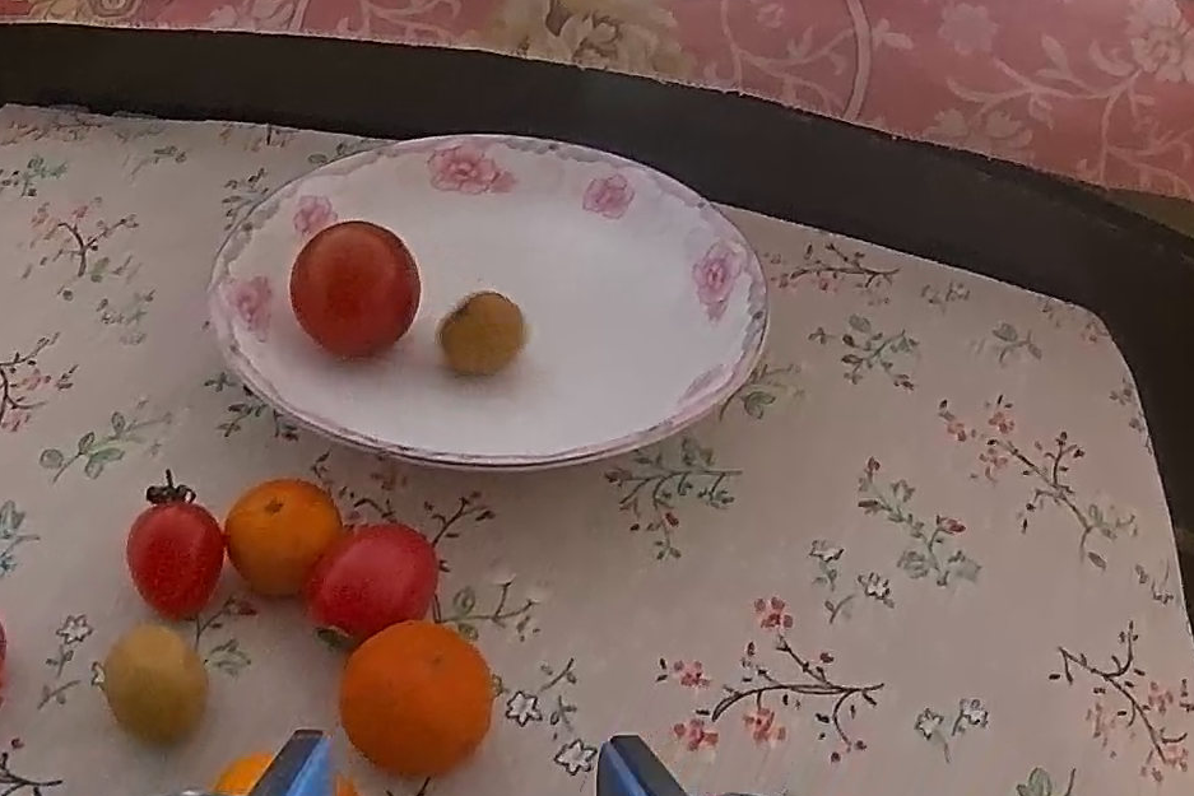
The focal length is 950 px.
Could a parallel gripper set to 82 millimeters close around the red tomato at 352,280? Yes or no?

yes

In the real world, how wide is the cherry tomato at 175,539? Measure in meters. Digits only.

0.028

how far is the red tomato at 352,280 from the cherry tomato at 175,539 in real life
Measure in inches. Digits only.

3.9

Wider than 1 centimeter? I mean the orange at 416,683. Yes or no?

yes

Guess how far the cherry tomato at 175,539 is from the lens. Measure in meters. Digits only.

0.236

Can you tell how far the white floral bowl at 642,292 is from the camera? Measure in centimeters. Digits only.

32.4

